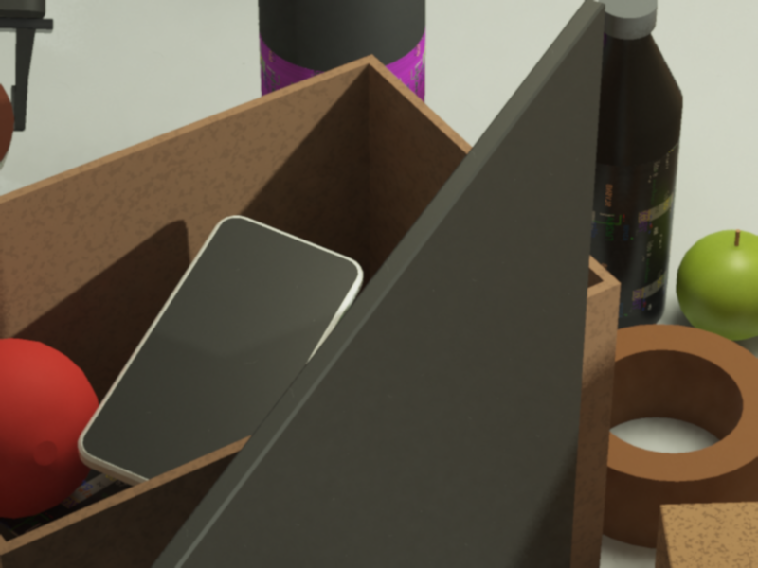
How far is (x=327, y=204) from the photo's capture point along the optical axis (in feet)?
4.53

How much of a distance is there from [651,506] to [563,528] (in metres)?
0.16

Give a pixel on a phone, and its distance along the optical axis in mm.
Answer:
(220, 350), 1264 mm

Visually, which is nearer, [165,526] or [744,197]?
[165,526]

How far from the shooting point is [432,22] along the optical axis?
174.5 cm

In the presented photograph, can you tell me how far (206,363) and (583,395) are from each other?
0.17 metres

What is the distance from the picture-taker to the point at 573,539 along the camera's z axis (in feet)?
4.30

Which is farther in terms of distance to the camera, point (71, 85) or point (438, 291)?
point (71, 85)

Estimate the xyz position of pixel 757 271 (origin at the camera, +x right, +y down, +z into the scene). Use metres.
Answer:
(0.200, -0.007, 1.485)

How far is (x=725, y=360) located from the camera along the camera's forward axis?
1437 millimetres

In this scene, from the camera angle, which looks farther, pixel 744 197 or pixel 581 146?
pixel 744 197

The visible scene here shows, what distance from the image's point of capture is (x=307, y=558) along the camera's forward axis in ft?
3.08

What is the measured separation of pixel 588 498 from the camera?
4.260 ft

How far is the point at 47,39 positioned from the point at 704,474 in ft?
1.85

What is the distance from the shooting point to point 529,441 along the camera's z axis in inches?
44.91

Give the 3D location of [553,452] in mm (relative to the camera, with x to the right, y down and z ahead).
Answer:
(73, 71, 1180)

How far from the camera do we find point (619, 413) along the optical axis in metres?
1.46

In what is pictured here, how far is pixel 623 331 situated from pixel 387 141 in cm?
18.3
